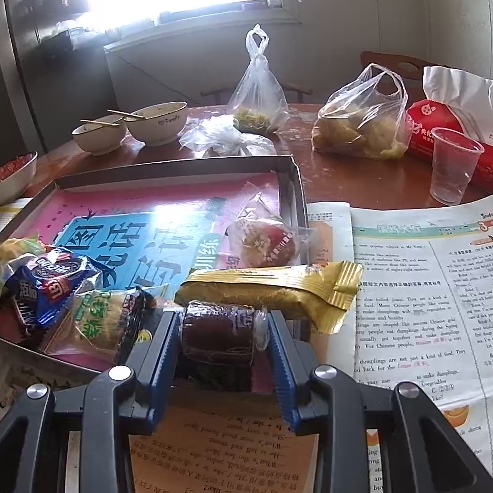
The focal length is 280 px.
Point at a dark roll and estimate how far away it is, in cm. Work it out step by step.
Pixel: (215, 331)
Opposite edges: (181, 329), (253, 337)
Size in pixels = sqrt((253 - 181)^2 + (337 - 329)^2) = 72 px
Real size ≈ 2.8 cm
Distance from the camera = focal length * real size / size in pixels = 280 * 2.8 / 72 = 10.9 cm
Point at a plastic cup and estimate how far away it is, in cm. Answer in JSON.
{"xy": [457, 154], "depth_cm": 20.9}
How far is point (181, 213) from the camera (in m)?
0.26
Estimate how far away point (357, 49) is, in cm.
91.5
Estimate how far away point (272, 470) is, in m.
0.11
